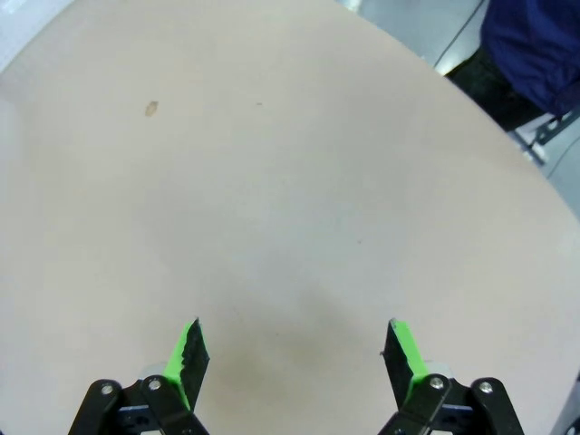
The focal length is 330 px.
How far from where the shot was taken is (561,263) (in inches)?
12.13

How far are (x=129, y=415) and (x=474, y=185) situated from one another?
0.340 m

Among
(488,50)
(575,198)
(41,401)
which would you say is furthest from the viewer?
(575,198)

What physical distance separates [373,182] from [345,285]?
93mm

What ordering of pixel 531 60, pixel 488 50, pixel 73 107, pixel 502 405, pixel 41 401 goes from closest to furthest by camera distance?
pixel 502 405 < pixel 41 401 < pixel 73 107 < pixel 531 60 < pixel 488 50

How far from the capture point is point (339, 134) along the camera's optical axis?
0.287 meters

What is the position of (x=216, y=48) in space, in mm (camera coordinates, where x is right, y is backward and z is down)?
(-74, -286, -179)

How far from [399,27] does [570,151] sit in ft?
4.060

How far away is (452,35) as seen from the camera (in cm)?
141.3

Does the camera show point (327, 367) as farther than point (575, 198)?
No

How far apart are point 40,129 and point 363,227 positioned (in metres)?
0.324

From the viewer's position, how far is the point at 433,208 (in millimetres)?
289

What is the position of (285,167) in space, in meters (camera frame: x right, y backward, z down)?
(-0.005, -0.273, -0.053)

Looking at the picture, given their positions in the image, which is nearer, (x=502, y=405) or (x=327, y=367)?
(x=502, y=405)

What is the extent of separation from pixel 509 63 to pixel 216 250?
619 millimetres

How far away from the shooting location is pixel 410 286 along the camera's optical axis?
0.891 feet

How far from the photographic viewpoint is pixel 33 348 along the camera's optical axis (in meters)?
0.212

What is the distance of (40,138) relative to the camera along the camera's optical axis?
24.5cm

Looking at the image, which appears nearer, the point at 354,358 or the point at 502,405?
the point at 502,405

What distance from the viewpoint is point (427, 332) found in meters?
0.267

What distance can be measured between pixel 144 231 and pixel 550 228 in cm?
43.7

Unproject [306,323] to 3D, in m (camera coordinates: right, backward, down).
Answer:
(0.012, -0.253, 0.073)

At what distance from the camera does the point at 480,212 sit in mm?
297
